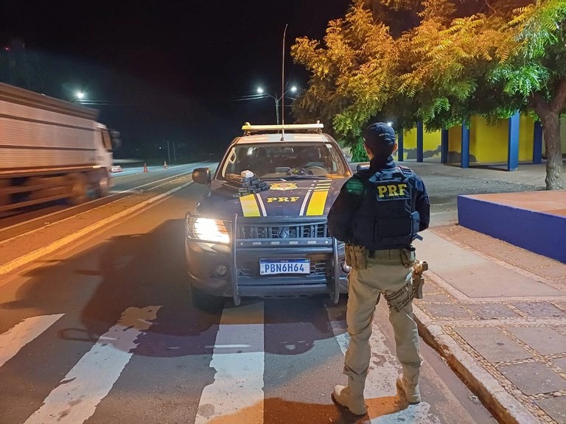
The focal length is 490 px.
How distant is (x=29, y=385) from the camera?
3.65 m

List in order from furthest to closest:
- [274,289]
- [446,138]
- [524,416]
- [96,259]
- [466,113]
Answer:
[446,138]
[466,113]
[96,259]
[274,289]
[524,416]

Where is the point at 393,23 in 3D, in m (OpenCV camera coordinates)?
(2.70, -4.62, 11.94)

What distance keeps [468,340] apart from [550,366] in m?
0.64

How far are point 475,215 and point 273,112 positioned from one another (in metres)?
64.1

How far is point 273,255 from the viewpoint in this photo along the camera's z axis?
434cm

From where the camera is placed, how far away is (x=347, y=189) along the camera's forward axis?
3.07m

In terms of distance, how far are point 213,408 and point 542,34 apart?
6.98 meters

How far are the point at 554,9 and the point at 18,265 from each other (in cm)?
856

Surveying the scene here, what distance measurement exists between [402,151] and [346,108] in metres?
21.3

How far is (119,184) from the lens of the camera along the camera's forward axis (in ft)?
74.9

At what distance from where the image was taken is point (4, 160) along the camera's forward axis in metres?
10.9

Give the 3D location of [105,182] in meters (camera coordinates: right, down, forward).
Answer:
(-6.41, -1.08, 17.53)

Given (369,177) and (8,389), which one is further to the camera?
(8,389)

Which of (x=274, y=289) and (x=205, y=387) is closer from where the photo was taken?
(x=205, y=387)

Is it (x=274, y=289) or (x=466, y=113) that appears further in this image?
(x=466, y=113)

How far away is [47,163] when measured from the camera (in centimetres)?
1323

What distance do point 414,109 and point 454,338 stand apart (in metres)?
7.54

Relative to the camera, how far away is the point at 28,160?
39.7 ft

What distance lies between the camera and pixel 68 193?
1488 cm

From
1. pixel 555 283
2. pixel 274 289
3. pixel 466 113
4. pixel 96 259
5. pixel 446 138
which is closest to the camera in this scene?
pixel 274 289

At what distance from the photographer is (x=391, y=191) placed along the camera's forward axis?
9.86 ft

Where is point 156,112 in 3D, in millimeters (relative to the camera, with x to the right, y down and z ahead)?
(-20328, -15943, 78250)
